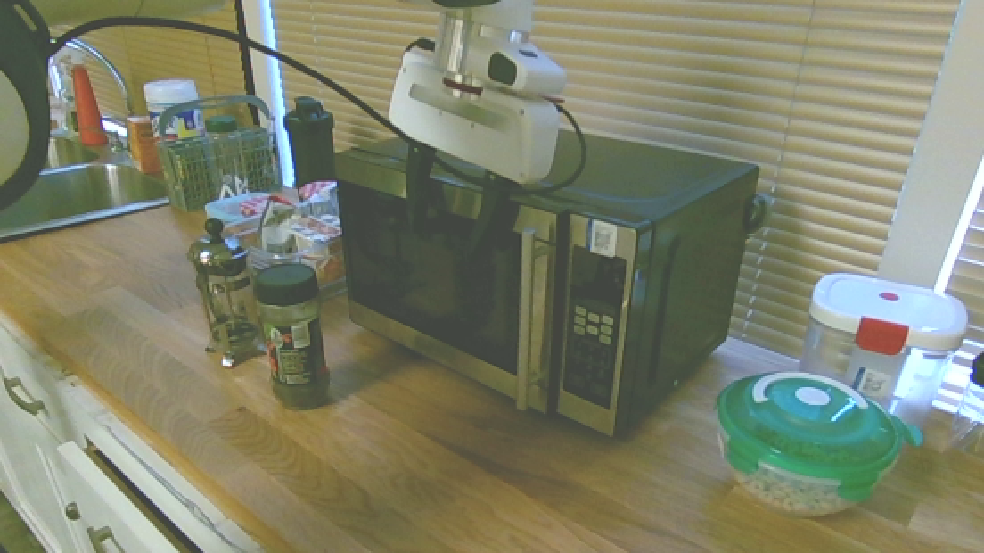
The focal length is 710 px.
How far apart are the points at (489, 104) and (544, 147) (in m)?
0.07
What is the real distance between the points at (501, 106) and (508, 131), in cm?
2.3
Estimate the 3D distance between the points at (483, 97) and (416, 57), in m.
0.11
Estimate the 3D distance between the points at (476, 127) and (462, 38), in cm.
7.9
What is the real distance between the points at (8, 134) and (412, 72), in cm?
46.1
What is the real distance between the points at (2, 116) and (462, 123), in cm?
43.5
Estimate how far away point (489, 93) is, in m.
0.64
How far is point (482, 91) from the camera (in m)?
0.65
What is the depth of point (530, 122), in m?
0.62
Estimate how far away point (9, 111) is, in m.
0.31
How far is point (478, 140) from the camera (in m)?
0.67
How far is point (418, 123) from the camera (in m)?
0.72
